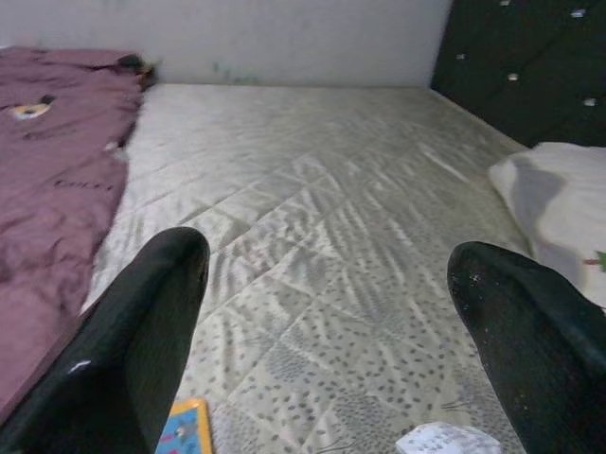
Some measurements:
true distance the spot at (334,130) to the spot at (515,257) (centimeters) = 105.4
estimated 3D distance, the spot at (98,219) to the spot at (177,417) (centimeters) = 38.7
distance camera to the spot at (91,323) (centimeters) = 6.2
depth of the spot at (98,219) (centimeters) = 64.2
